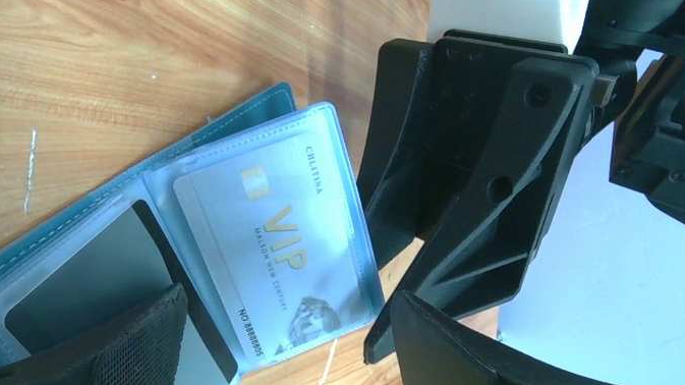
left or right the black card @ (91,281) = left
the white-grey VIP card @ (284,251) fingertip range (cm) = 1.7
